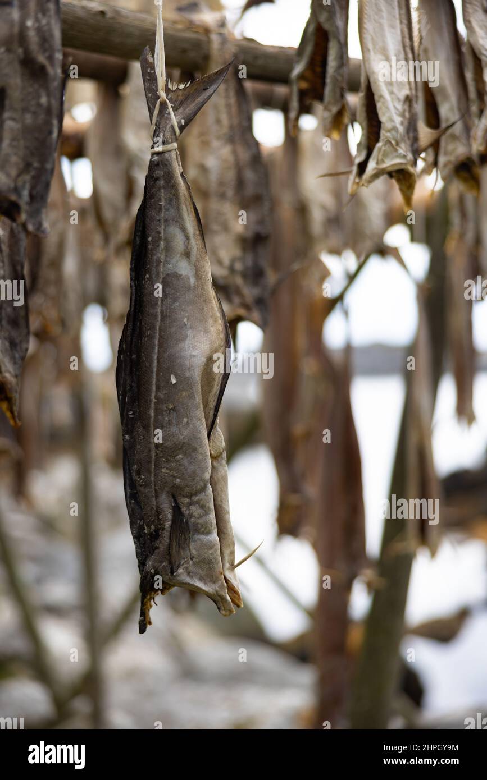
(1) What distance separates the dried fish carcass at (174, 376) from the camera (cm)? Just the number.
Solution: 111.1
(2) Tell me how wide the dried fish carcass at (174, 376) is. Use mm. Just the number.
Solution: 110
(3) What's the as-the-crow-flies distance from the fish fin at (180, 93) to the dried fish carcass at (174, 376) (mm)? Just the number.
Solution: 288
